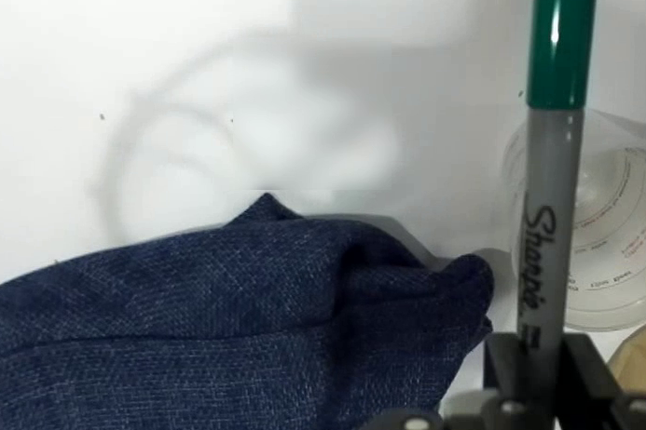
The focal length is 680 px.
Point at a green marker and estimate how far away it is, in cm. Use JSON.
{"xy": [549, 194], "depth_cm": 14.4}
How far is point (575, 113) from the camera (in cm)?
13.8
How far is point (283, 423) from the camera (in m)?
0.398
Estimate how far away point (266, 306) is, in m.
0.383
